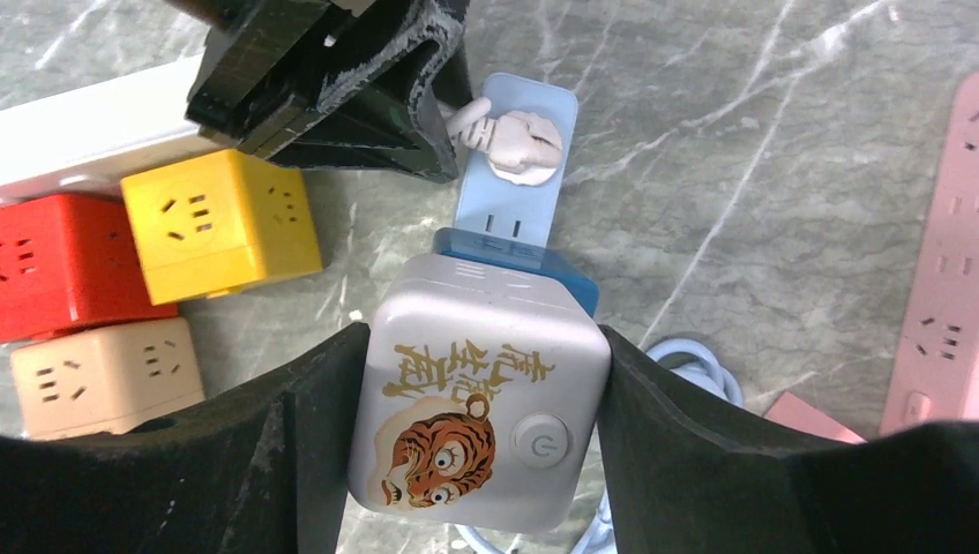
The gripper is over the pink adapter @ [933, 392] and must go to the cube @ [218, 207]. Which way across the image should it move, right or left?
Left
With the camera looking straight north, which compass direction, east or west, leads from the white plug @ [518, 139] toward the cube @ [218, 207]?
West
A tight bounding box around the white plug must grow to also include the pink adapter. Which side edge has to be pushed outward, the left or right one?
Right
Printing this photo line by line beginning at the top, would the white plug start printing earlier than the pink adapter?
Yes
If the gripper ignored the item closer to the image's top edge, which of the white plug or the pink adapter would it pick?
The pink adapter
